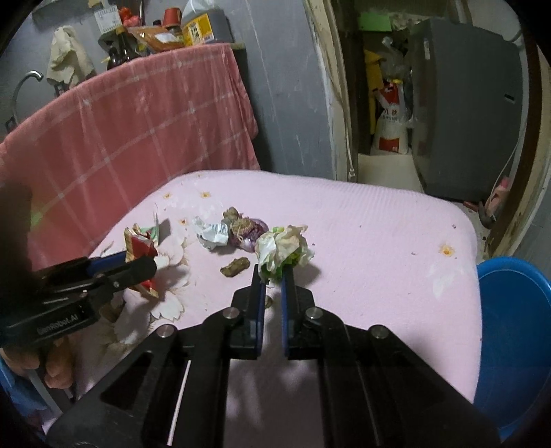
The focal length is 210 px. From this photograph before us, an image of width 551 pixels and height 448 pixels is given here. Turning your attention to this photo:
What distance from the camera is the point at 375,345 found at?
0.178 ft

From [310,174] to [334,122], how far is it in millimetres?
201

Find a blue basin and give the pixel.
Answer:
[513, 331]

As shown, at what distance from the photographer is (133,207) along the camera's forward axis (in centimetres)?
31.4

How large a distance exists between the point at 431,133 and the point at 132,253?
1.066 meters

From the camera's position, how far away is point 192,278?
17.5 centimetres

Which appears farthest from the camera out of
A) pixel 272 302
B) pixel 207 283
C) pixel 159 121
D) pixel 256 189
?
pixel 159 121

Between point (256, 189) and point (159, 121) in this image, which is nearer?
point (256, 189)

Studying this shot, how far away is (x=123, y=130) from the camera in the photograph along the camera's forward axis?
27.1 centimetres

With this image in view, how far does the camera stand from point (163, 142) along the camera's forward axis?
34.9cm

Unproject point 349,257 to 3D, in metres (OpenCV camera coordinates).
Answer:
(0.059, 0.030, 0.152)

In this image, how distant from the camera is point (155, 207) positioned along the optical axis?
0.277m

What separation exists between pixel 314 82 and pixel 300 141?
195 mm

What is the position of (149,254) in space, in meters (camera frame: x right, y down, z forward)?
(-0.105, 0.031, 0.159)

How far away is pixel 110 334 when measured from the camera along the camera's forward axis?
0.126m

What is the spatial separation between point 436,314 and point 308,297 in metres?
0.093

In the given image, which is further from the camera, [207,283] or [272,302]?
[207,283]

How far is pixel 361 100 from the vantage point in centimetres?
107.4
